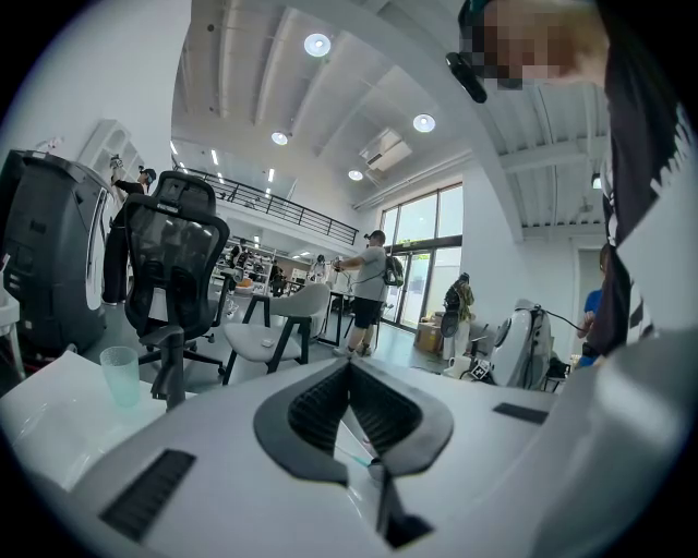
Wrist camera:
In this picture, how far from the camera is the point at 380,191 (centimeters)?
549.8 centimeters
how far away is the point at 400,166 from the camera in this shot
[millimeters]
5035 millimeters
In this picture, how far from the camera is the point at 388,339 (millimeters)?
3326 millimeters
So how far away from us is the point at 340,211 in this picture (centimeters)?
662.1 centimeters
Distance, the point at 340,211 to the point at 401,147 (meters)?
3.413 meters
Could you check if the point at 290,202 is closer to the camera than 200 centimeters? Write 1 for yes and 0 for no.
0
